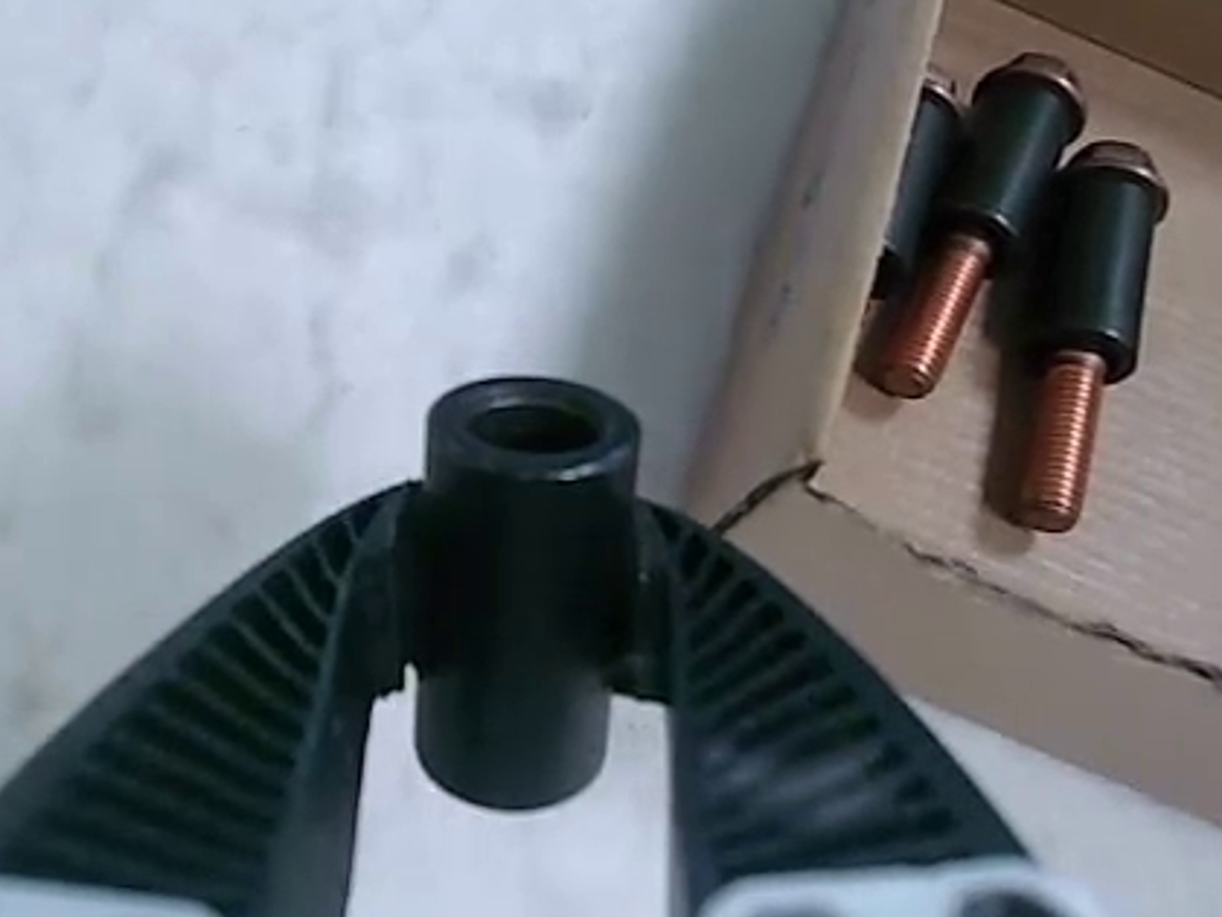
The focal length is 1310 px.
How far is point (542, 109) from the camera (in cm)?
23.2
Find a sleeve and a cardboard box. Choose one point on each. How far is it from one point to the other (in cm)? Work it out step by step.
Sleeve: pixel (528, 621), depth ≈ 12.0 cm
Cardboard box: pixel (827, 289), depth ≈ 17.3 cm
Offset across the image ≈ 4.9 cm
Depth offset = 17.3 - 12.0 = 5.3 cm
Total distance = √(offset across the image² + depth offset²) = √(4.9² + 5.3²) = 7.2 cm
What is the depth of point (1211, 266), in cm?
24.5
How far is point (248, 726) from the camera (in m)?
0.094
